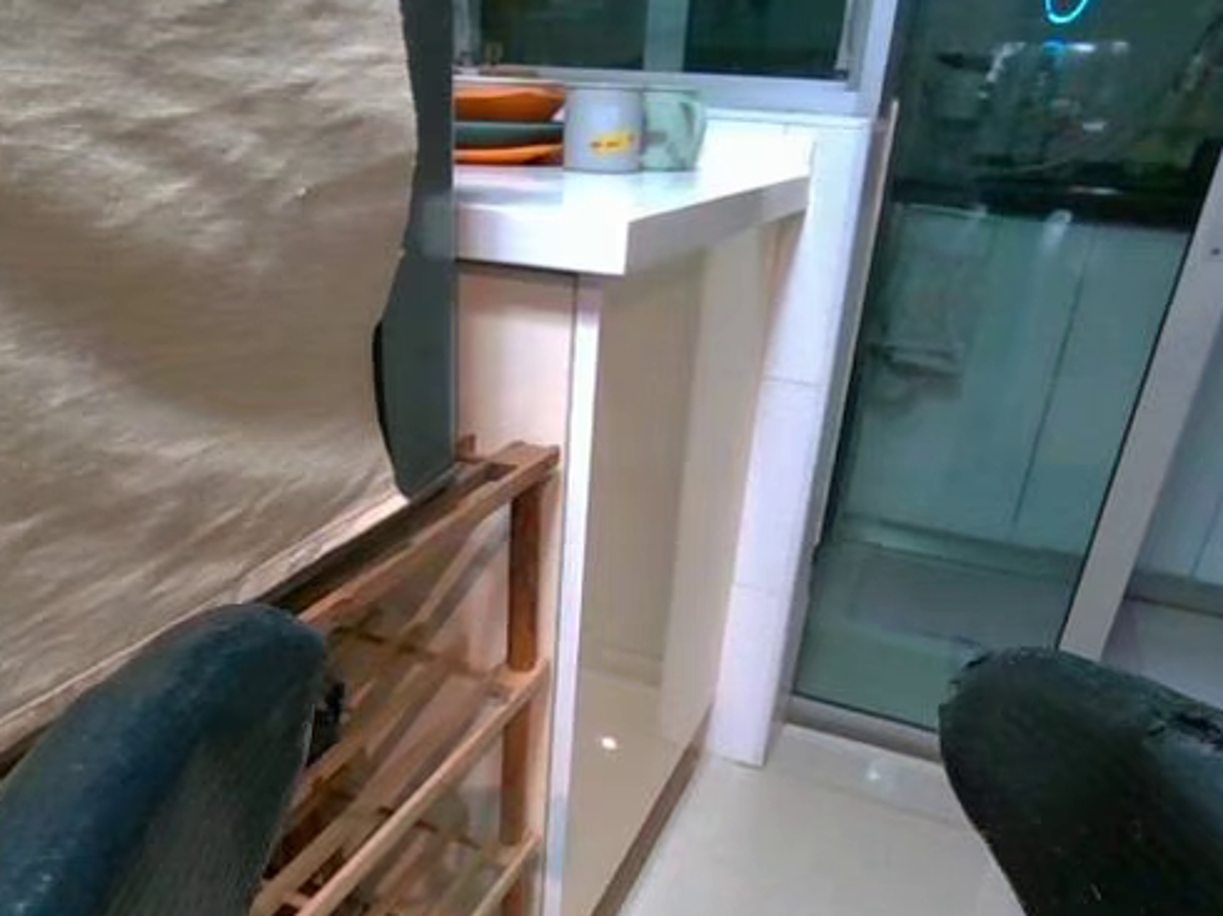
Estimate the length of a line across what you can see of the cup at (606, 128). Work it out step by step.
Physical size ≈ 7.4 cm
Endpoints: (565, 128), (642, 128)
Size in the image = 642 - 565 = 77 px
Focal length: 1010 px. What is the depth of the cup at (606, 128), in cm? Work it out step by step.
Distance = focal length · physical size / size in the image = 1010 · 7.4 / 77 = 97.1 cm
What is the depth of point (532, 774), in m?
0.86
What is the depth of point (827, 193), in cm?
104.9
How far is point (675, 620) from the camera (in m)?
1.03
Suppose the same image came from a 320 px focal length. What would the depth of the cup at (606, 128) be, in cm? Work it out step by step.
Distance = focal length · physical size / size in the image = 320 · 7.4 / 77 = 30.8 cm
